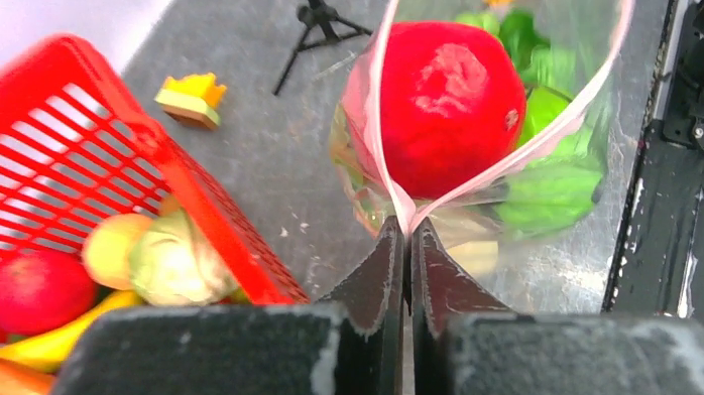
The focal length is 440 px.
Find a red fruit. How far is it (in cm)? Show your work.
Location: (40, 292)
Opposite edges: (20, 255), (56, 326)
Size in the image = √((56 - 20)² + (326 - 255)²) = 80 px
Real size ≈ 7.3 cm
Distance = focal length × real size / size in the image = 440 × 7.3 / 80 = 40.1 cm
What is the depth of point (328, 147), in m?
0.541
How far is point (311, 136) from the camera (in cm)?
55.1
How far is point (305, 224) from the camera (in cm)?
50.7
